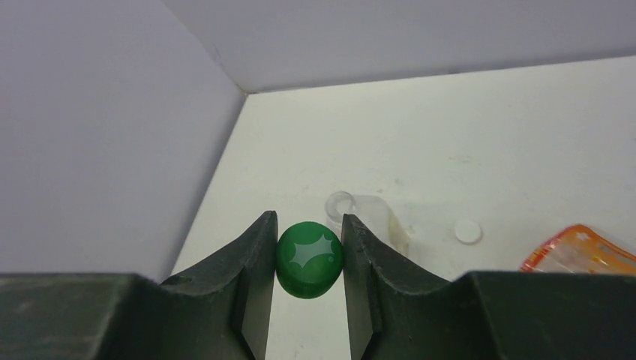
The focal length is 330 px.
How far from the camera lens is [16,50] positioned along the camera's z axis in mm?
498

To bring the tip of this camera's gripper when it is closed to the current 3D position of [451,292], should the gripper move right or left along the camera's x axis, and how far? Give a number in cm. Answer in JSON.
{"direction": "right", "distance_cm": 2.0}

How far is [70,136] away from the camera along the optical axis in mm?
566

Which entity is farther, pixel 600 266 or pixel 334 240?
pixel 600 266

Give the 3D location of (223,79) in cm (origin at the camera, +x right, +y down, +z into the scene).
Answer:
(-24.9, -26.8, 87.5)

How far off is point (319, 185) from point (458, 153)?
275 millimetres

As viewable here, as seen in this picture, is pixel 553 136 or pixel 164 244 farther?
pixel 164 244

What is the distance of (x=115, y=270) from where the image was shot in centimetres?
64.5

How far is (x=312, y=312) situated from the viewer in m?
0.56

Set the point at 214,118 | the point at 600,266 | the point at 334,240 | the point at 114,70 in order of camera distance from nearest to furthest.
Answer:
1. the point at 334,240
2. the point at 600,266
3. the point at 114,70
4. the point at 214,118

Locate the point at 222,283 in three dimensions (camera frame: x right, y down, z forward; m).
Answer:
(-0.020, 0.022, 0.068)

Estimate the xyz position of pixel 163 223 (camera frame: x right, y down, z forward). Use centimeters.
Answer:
(-34.6, 9.9, 73.5)

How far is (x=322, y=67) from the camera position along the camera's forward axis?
77.2 centimetres

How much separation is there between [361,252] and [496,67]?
692mm

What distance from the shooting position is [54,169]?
1.797ft

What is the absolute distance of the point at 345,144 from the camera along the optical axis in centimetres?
70.9

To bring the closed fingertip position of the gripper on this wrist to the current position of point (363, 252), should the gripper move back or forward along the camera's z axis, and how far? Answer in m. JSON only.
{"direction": "back", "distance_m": 0.054}

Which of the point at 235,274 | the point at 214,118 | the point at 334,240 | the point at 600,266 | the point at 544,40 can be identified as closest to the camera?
the point at 235,274

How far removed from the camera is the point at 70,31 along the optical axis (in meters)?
0.56

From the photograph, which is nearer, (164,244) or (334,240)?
(334,240)

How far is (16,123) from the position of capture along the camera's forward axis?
1.647 feet

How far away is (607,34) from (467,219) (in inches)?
14.95

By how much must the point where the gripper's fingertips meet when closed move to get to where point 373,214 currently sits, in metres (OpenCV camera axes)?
(0.074, 0.025, 0.247)

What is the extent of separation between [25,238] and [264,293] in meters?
0.61

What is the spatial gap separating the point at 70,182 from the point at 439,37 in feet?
2.39

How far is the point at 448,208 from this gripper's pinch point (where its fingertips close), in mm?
462

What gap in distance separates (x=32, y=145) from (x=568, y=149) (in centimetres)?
86.2
